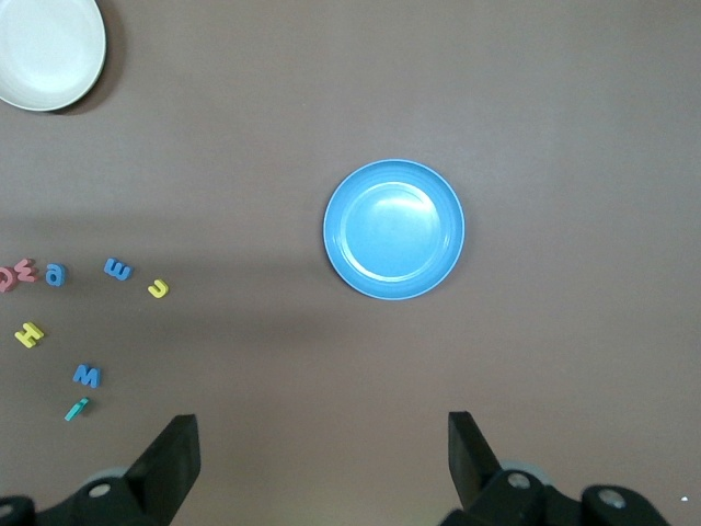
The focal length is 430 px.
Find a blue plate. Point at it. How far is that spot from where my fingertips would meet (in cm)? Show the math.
Where the fingertips would meet: at (324, 419), depth ≈ 16.4 cm
Blue plate: at (395, 219), depth ≈ 60.9 cm
Forward = object depth − fingertip depth = 60.9 − 16.4 = 44.5 cm
Right of the fingertips ≈ 7.3 cm
Down from the fingertips ≈ -12.4 cm
Distance = √(forward² + right² + down²) = √(44.5² + 7.3² + (-12.4)²) = 46.8 cm
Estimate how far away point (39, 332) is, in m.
0.653
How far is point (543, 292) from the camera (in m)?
0.618
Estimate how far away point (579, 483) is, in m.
0.655
